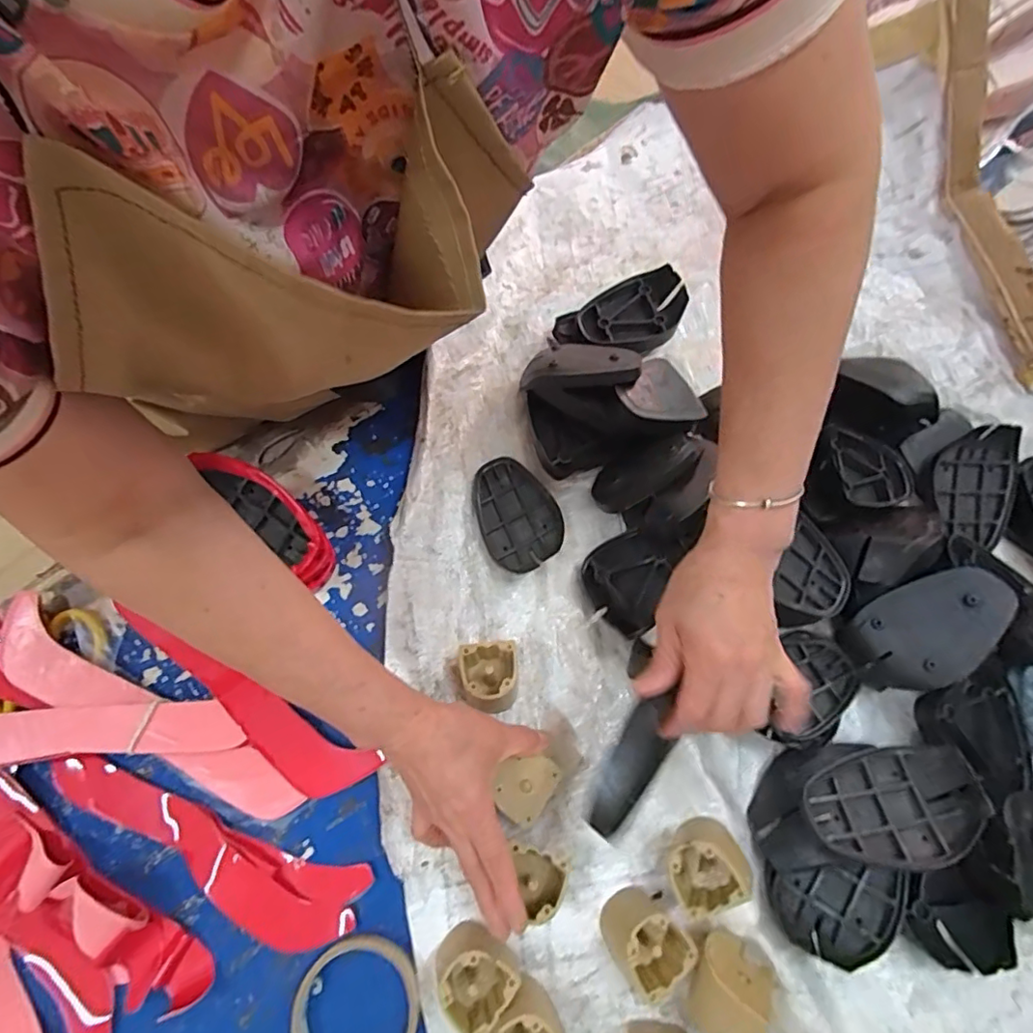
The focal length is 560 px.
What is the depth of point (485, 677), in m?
0.450
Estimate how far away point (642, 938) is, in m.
0.374
